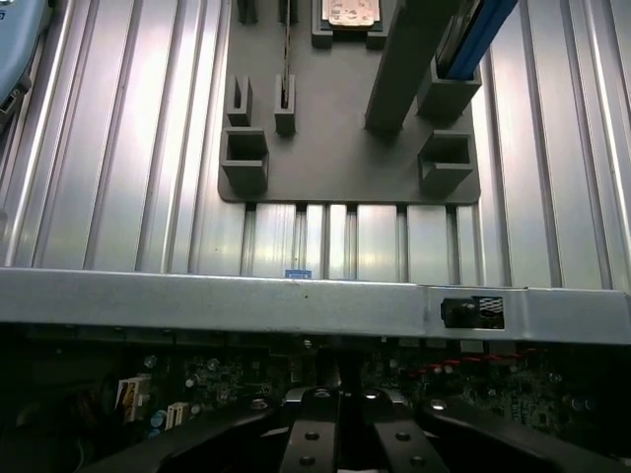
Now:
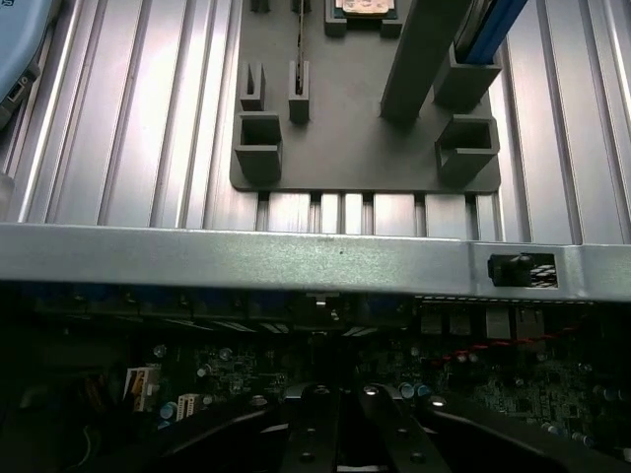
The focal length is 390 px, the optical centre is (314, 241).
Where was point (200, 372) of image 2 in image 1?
[188, 383]
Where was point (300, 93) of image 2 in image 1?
[285, 107]
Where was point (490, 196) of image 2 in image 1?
[470, 207]
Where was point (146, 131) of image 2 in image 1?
[135, 142]
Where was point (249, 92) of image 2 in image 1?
[236, 106]
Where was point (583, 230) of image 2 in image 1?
[558, 237]
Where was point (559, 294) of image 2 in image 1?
[505, 335]
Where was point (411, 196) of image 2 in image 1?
[394, 207]
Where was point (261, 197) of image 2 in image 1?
[248, 208]
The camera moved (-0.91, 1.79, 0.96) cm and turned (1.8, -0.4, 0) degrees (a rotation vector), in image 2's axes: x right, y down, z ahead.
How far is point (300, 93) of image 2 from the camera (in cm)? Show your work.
In image 1: (285, 107)
Lens distortion: small
Corrected for the turn = (285, 107) rotated by (-1.8, 0.4, 0) degrees = (288, 121)
Disparity in y = 121 - 93 = 28 px
Pixels from centre = 121 - 241 = -120 px
Depth = (focal length * move down - pixels from centre * move ahead) / disparity = (390 * 1.79 - (-120) * 0.96) / 28 = (698.1 - (-115.2)) / 28 = 813.3 / 28 = 29.0 cm
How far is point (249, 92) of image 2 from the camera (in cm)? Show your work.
In image 1: (236, 106)
Lens distortion: small
Corrected for the turn = (236, 106) rotated by (-1.8, 0.4, 0) degrees = (240, 120)
Disparity in y = 120 - 92 = 28 px
Pixels from centre = 120 - 241 = -121 px
Depth = (focal length * move down - pixels from centre * move ahead) / disparity = (390 * 1.79 - (-121) * 0.96) / 28 = (698.1 - (-116.16)) / 28 = 814.26 / 28 = 29.1 cm
